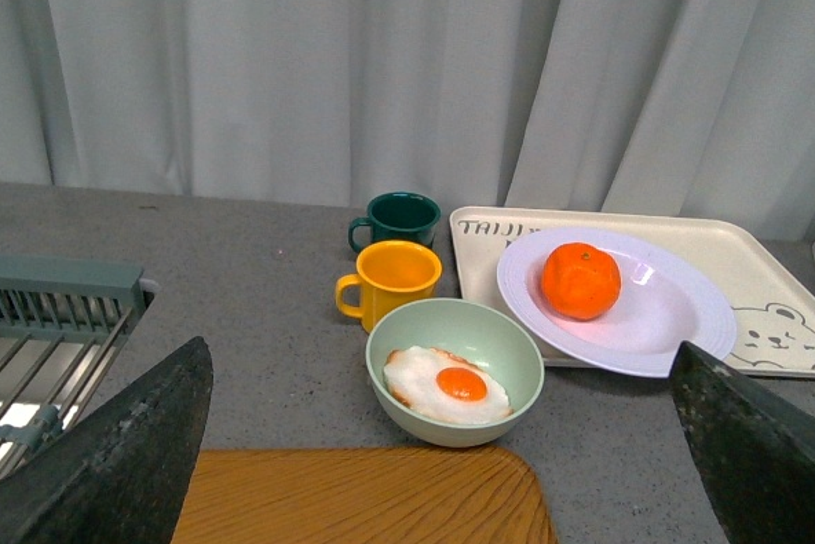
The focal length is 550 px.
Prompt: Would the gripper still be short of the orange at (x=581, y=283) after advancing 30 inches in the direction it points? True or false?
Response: false

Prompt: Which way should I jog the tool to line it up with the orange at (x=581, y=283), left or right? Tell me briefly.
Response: right

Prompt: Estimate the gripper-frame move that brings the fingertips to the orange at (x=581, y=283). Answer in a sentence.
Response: It's 6.8 inches right, 8.3 inches down and 13.9 inches forward in the gripper's frame.

